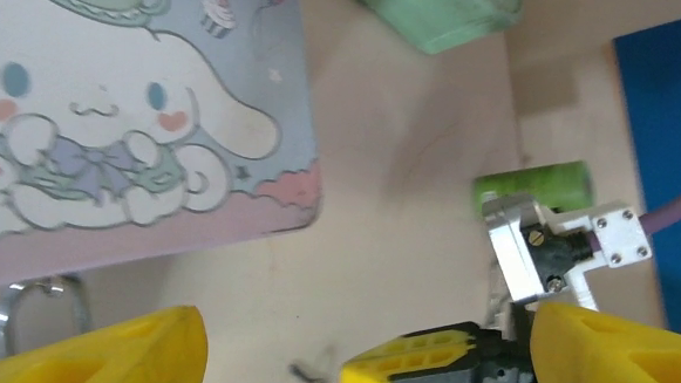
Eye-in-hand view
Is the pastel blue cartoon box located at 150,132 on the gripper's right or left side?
Left, I think.

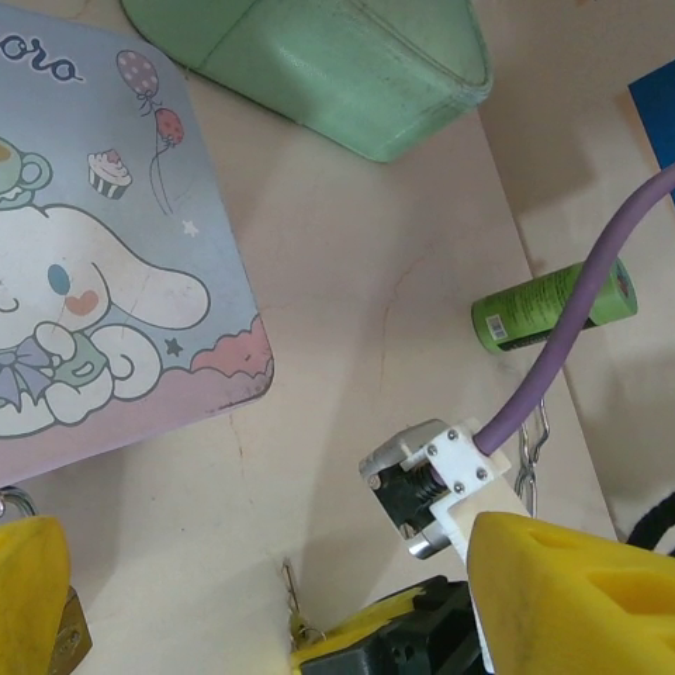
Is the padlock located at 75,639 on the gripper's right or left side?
Left, I think.

